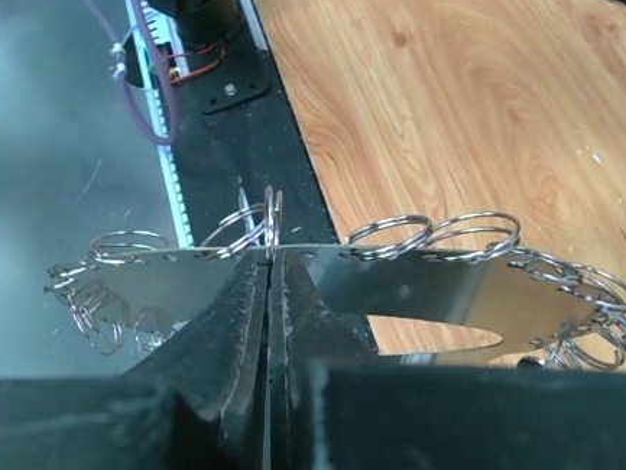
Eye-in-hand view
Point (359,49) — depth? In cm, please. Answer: 57.6 cm
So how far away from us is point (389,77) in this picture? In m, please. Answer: 0.559 m
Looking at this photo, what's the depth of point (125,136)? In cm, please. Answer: 58.9 cm
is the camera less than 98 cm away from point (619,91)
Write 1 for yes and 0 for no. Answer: 1
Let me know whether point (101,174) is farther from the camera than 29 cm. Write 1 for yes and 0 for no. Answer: 1
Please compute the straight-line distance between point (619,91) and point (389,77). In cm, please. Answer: 18.7 cm
